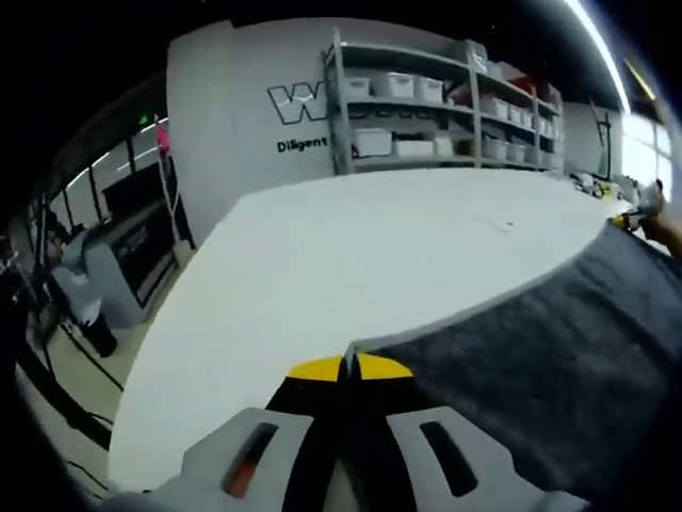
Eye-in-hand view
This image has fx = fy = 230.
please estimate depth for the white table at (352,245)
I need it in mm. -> Close to 274 millimeters.
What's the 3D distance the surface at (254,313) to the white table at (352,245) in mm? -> I get 143 millimeters.
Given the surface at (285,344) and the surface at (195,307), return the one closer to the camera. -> The surface at (285,344) is in front.
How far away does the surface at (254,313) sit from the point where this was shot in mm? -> Its depth is about 179 millimeters.
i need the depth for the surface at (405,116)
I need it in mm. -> It's about 2256 millimeters away.
